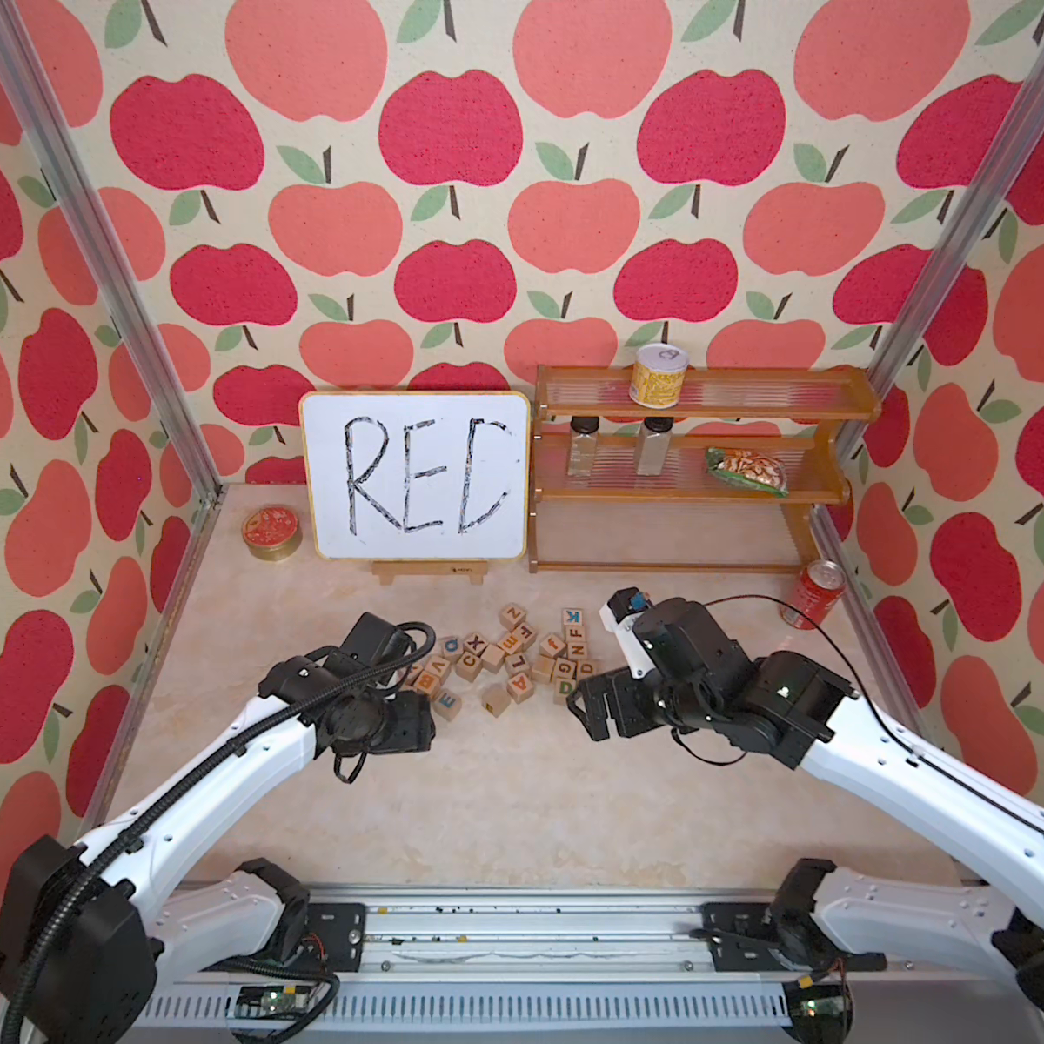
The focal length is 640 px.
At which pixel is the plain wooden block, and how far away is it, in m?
(498, 697), 0.941 m
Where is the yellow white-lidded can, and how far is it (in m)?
(653, 387), 0.903 m
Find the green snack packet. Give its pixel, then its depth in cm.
(764, 472), 96.2 cm
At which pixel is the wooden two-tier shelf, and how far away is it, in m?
(739, 475), 0.972 m
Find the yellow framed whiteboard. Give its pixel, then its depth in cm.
(397, 475), 99.3 cm
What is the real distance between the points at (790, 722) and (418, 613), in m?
0.650
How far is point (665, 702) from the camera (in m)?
0.616
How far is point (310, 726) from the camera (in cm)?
53.7
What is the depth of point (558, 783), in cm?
88.1
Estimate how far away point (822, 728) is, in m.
0.485
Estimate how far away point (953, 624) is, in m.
0.908
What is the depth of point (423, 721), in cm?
74.3
